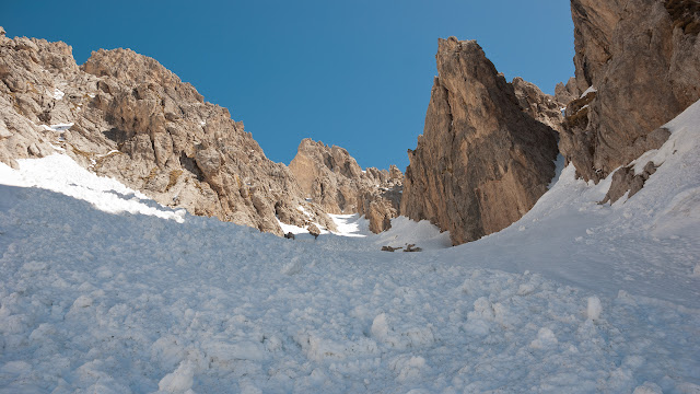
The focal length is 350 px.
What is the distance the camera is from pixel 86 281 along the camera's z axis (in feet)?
35.3

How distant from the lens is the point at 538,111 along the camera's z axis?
4809 cm

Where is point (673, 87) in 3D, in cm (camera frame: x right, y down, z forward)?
(1922, -654, 2108)

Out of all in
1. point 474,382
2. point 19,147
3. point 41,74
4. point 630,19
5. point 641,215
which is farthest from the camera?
point 41,74

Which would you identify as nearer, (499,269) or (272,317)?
(272,317)

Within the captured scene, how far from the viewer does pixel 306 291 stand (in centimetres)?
1204

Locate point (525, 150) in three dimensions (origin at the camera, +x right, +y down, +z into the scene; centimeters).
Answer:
(1848, -489, 3731)

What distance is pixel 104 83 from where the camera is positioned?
74188mm

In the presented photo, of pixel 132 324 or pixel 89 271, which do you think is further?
pixel 89 271

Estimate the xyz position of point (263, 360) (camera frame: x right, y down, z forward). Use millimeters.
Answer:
(-1972, 3708, 8039)

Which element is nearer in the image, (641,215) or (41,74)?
(641,215)

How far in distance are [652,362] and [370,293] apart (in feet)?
23.4

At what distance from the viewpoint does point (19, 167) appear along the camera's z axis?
30859mm

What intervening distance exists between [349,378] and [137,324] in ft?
18.3

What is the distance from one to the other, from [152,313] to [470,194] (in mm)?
41375

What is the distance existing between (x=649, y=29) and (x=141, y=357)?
31727mm

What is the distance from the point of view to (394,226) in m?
78.7

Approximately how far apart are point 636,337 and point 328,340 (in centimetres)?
646

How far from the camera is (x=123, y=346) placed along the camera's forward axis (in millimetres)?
8078

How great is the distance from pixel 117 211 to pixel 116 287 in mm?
12176

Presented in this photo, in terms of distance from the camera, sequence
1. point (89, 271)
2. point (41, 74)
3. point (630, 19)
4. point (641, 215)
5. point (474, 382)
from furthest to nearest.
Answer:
point (41, 74), point (630, 19), point (641, 215), point (89, 271), point (474, 382)

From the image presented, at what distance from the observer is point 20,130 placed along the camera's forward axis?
38.9 meters

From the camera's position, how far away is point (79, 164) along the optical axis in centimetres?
4519
